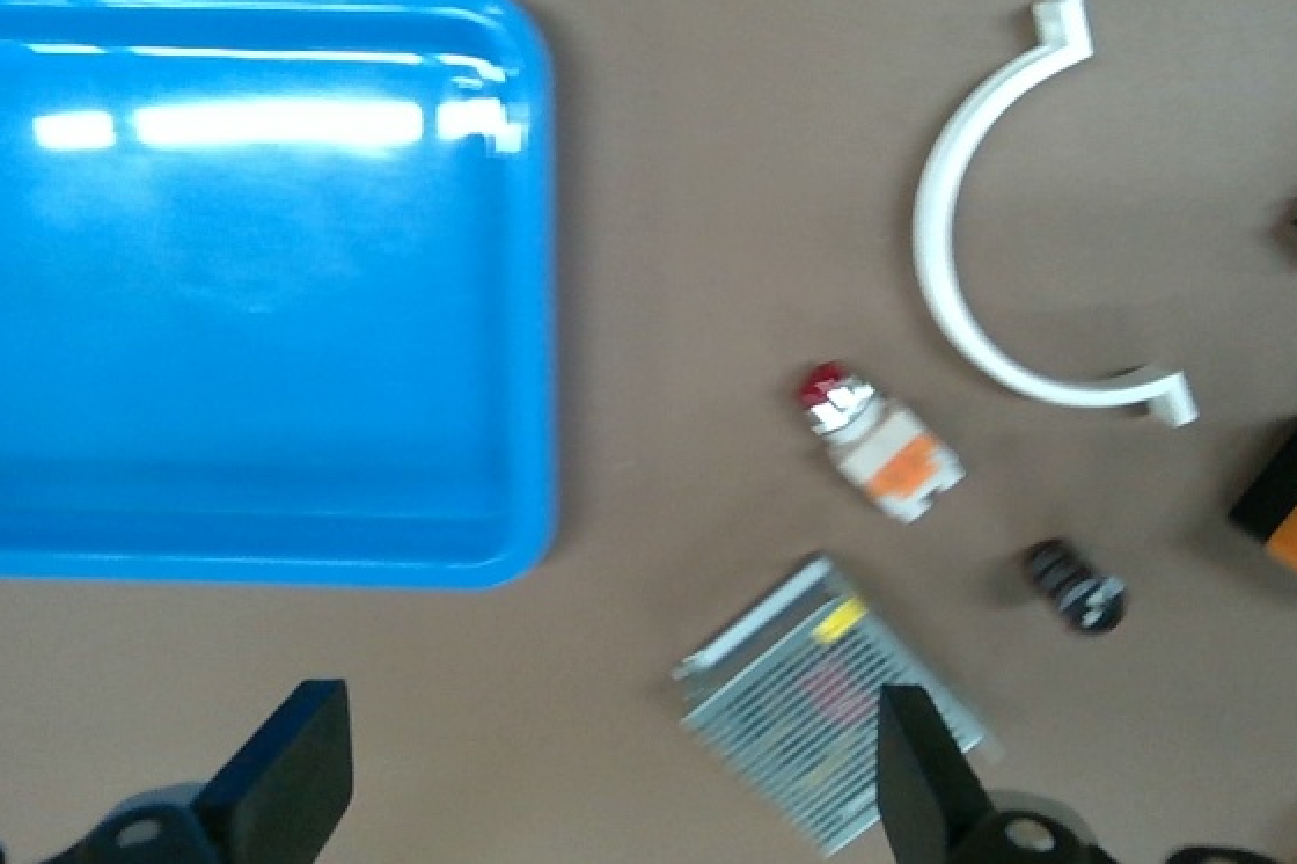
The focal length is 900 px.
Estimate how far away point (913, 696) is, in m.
0.143
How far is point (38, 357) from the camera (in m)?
0.419
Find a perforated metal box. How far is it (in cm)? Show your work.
Pixel: (783, 686)
Opposite edges: (748, 780), (898, 641)
Apparent size = sqrt((898 - 748)^2 + (780 - 641)^2) = 205 px
Physical size ≈ 10.2 cm
Depth = focal length * physical size / apparent size = 900 * 10.2 / 205 = 44.8 cm
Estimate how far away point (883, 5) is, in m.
0.385
